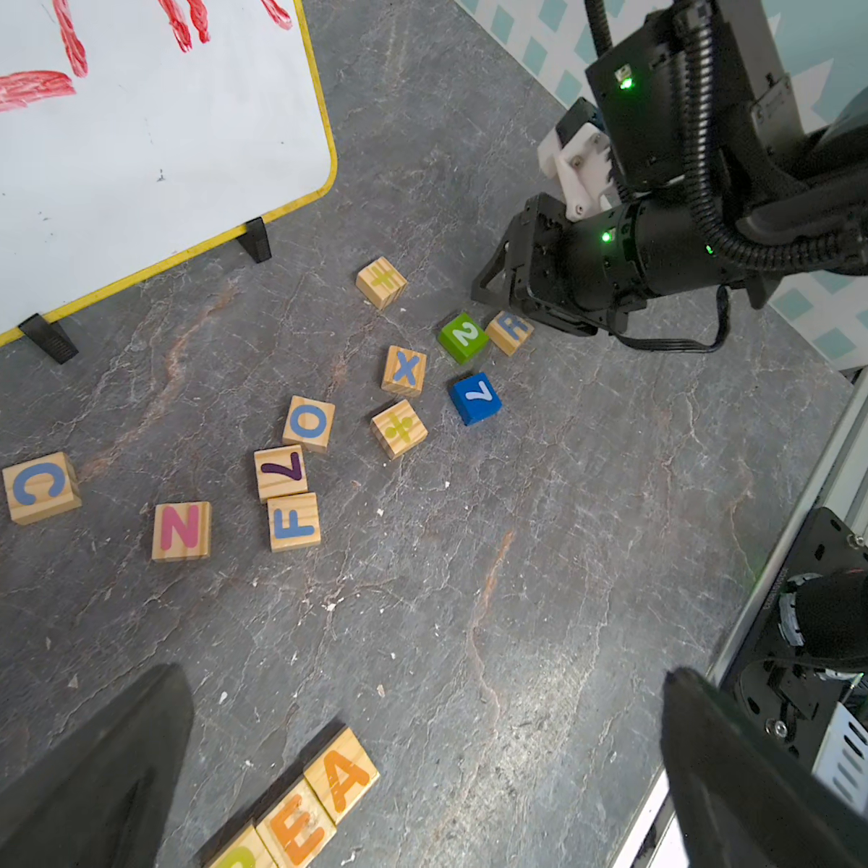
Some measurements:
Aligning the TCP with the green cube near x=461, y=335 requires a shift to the right.
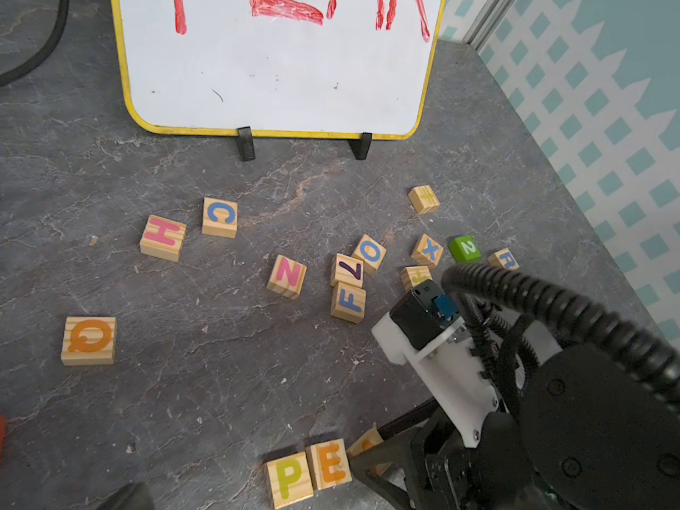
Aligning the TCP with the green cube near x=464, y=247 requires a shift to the right.
